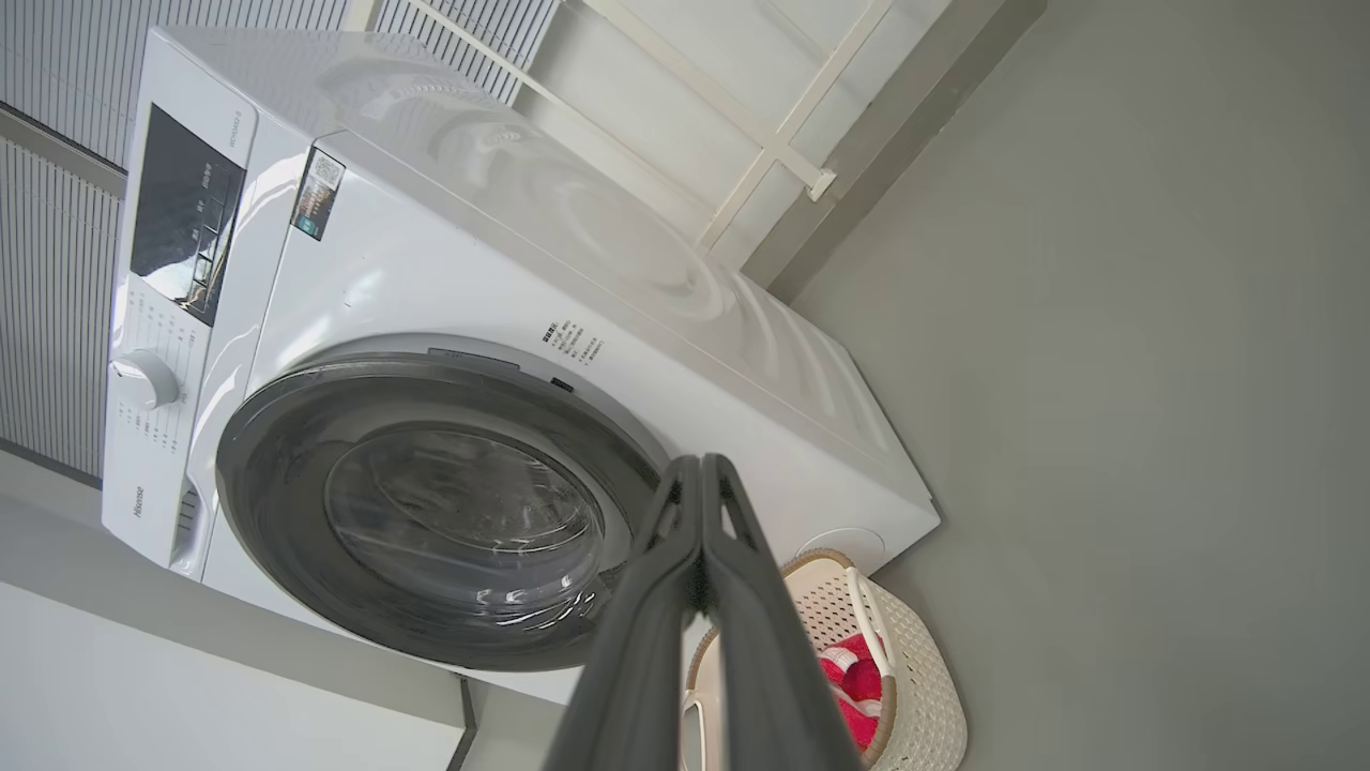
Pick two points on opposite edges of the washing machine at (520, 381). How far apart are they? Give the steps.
Real size ≈ 81.9 cm
Endpoints: (117, 254), (934, 513)
Size in the image = √((934 - 117)² + (513 - 254)²) = 857 px
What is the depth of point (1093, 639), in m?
0.44
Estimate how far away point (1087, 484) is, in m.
0.51
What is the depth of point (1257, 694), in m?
0.34
